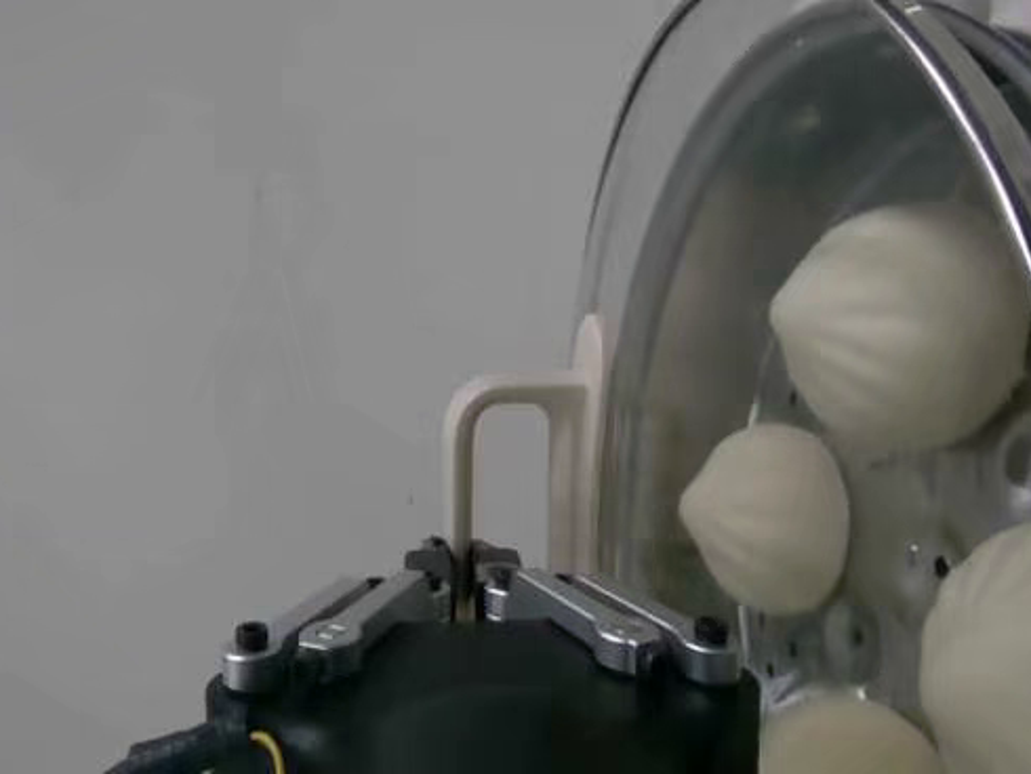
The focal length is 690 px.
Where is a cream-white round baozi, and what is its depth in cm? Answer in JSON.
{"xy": [764, 495], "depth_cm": 26.3}
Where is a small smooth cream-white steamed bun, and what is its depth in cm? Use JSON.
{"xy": [1008, 621], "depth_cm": 13.2}
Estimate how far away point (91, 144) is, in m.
0.536
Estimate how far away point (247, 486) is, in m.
0.544
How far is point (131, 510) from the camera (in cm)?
54.9
